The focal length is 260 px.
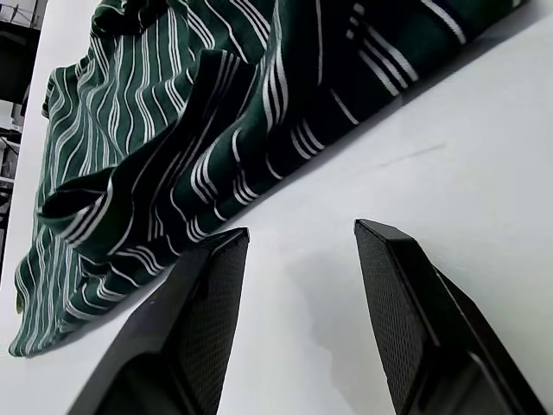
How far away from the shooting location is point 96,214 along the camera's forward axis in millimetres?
154

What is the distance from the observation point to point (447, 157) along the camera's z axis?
0.341ft

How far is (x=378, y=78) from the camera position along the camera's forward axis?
0.370ft

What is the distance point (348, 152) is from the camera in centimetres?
12.7

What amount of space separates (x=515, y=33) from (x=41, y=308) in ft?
1.417

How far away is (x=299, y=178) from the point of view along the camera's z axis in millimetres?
141

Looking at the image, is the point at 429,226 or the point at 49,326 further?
the point at 49,326

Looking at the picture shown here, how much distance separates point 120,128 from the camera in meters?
0.240

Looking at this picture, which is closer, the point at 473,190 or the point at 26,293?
the point at 473,190

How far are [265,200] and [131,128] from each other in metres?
0.158

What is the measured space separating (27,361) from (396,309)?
42.2cm

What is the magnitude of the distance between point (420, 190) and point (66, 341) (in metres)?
0.335

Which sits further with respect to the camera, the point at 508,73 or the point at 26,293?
the point at 26,293

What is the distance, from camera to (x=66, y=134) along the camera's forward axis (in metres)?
0.330

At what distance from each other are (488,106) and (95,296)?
0.268 m

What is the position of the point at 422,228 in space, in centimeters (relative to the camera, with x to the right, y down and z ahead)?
(5.5, 0.2, 10.4)

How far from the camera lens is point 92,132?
287 millimetres

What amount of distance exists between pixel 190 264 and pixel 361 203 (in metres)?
0.081

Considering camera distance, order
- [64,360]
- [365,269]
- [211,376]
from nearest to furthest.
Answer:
[211,376], [365,269], [64,360]

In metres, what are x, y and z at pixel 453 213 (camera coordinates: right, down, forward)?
(0.064, -0.004, 0.100)

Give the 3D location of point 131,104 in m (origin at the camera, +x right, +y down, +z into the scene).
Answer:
(-0.137, -0.106, 0.235)

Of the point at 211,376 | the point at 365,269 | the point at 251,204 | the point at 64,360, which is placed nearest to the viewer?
the point at 211,376

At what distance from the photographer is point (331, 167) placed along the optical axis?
131 millimetres
